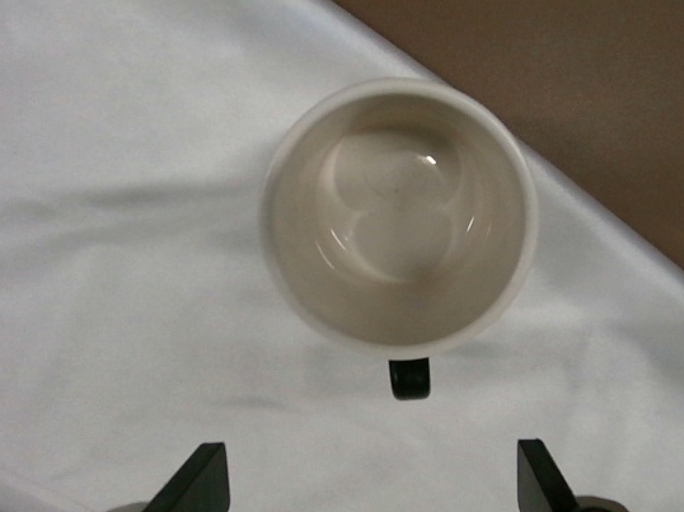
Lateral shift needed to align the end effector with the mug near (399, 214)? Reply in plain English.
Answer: 0.9 centimeters right, approximately.
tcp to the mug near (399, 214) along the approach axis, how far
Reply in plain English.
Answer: 8.4 centimeters more.
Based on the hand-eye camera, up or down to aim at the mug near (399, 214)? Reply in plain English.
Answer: Up, in its own frame.
